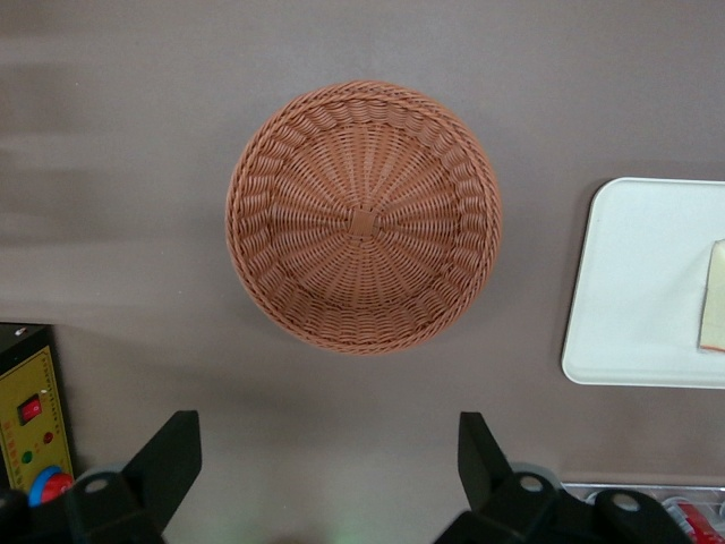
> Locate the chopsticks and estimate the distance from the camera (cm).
No chopsticks in view, so I can't say.
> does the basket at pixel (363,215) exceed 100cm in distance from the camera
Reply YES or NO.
NO.
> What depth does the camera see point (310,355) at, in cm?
57.2cm.
